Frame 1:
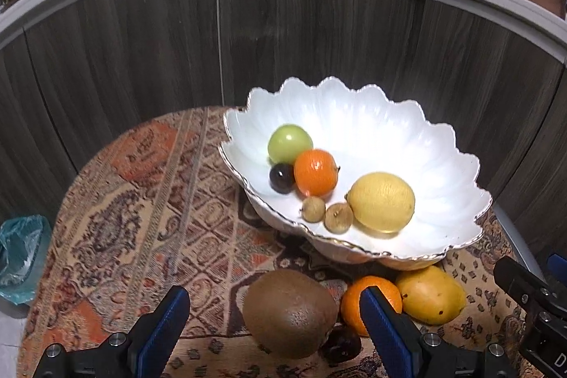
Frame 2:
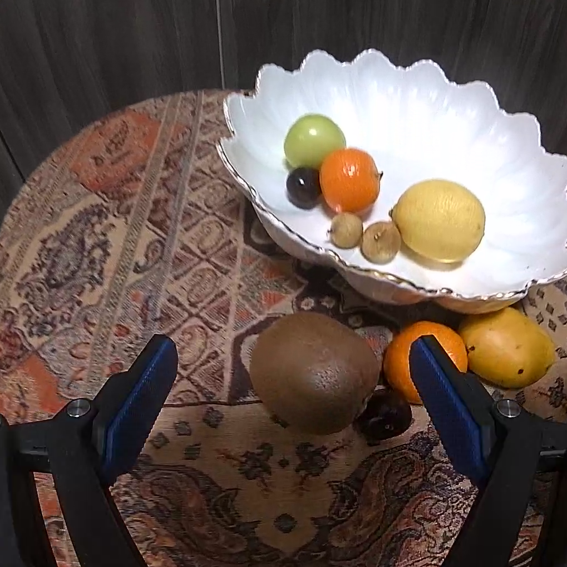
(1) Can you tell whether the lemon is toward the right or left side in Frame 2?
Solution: right
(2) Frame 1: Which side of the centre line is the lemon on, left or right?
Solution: right
